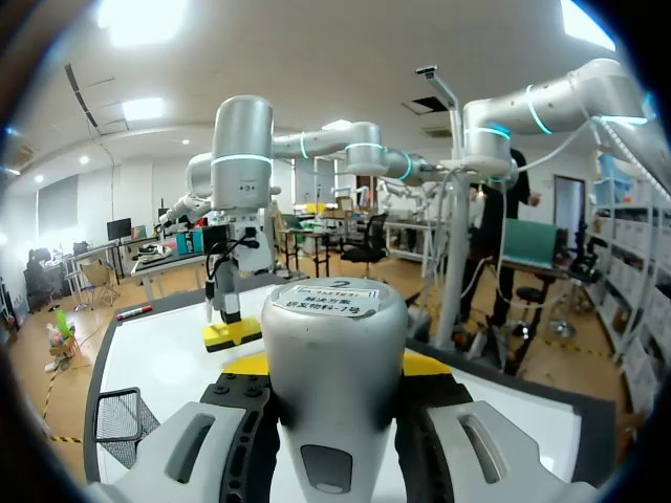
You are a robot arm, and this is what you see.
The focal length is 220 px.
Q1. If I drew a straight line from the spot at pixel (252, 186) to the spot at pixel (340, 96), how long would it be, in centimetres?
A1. 321.4 centimetres.

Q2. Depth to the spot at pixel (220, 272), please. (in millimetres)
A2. 293 millimetres.

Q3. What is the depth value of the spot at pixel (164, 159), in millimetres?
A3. 3315 millimetres.

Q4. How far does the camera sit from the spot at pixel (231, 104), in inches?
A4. 9.7 inches.

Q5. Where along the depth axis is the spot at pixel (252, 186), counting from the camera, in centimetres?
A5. 29.0 centimetres.

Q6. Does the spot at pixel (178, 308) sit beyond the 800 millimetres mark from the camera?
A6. No.

